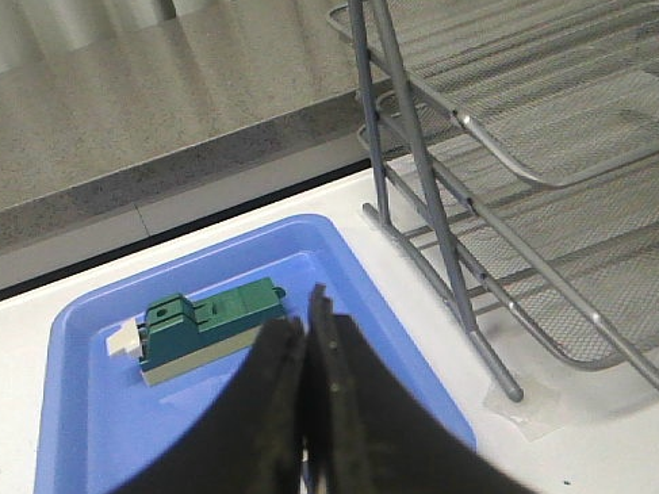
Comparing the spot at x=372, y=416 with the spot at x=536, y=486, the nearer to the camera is the spot at x=372, y=416.
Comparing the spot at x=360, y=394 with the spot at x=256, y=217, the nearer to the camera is the spot at x=360, y=394.
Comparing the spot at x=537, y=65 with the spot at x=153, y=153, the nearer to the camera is the spot at x=537, y=65.
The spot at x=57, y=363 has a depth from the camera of 53.4cm.
